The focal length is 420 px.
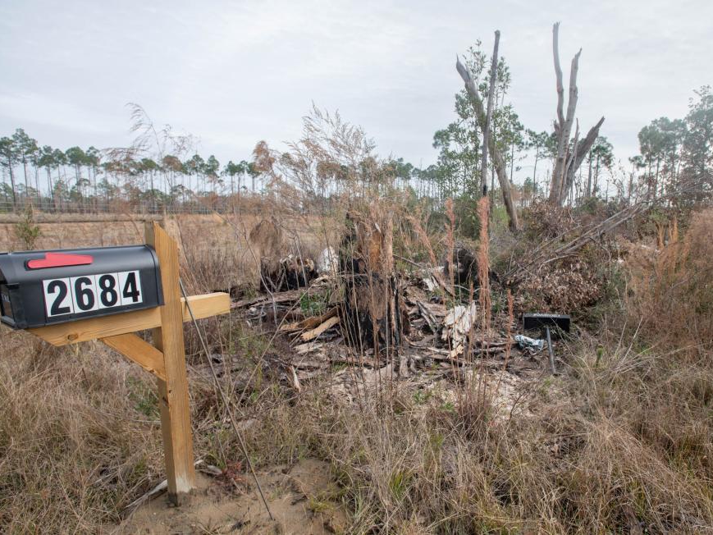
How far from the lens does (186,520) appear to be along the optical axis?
1871 millimetres

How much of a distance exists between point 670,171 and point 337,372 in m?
9.09

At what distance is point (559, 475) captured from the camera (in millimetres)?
2215

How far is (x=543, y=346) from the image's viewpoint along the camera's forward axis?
4.43 metres

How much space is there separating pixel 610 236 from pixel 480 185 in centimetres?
504

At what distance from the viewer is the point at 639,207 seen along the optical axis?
772 centimetres

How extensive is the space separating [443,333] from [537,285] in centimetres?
191

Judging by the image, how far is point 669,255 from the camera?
13.7ft

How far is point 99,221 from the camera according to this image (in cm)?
655

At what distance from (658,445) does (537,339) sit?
2198 mm

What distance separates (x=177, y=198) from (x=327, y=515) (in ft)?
15.1

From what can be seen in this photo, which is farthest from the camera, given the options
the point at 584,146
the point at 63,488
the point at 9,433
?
the point at 584,146

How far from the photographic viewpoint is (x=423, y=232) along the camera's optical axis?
109 inches

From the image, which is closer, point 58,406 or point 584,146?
point 58,406

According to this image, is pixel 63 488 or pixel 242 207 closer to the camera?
pixel 63 488

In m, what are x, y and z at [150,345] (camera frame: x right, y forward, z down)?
(-0.87, 1.77, 0.33)

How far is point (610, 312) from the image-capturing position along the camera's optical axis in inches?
196

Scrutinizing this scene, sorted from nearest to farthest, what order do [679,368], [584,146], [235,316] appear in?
[679,368] → [235,316] → [584,146]

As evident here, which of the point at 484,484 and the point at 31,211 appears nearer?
the point at 484,484

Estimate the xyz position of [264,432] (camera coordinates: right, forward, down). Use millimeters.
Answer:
(-555, 2521, 990)

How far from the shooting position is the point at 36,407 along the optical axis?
2547 mm

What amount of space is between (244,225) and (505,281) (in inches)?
144

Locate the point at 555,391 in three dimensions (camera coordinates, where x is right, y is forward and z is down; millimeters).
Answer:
(1437, 3039, 896)
